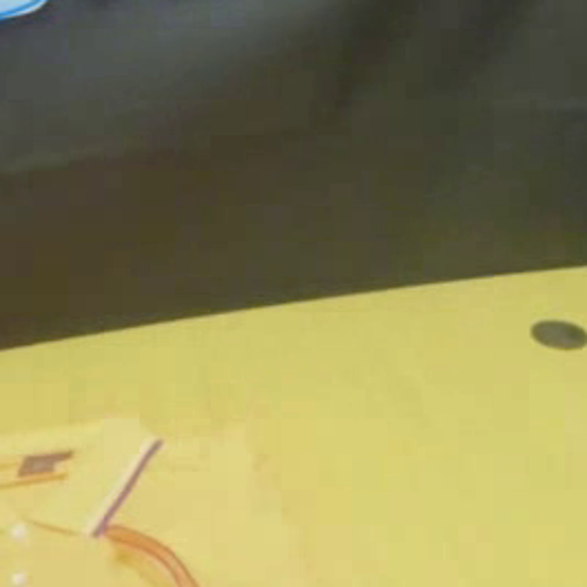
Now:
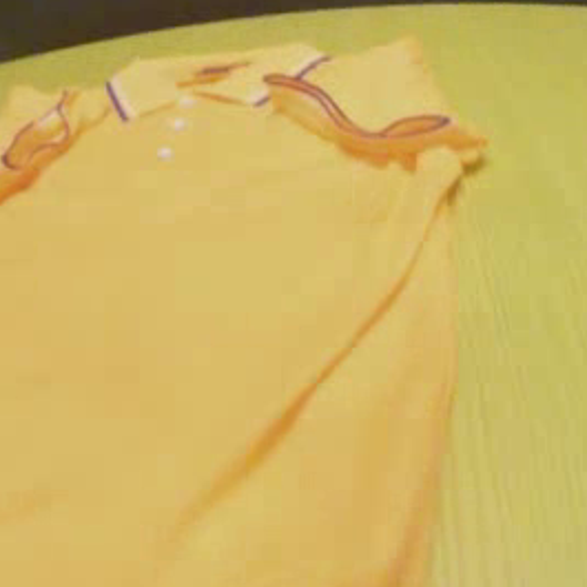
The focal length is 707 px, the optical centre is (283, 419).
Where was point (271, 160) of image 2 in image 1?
out of view
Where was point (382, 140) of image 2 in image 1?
out of view
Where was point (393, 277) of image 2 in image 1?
out of view
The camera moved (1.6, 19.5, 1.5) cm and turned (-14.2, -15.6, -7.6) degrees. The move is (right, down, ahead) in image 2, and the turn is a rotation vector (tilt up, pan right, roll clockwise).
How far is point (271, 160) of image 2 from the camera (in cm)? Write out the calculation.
Same point in image 1: out of view, so can't triangulate
Depth by eye ≈ 35.8 cm
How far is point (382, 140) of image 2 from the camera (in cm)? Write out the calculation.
Same point in image 1: out of view, so can't triangulate
Depth by eye ≈ 33.4 cm
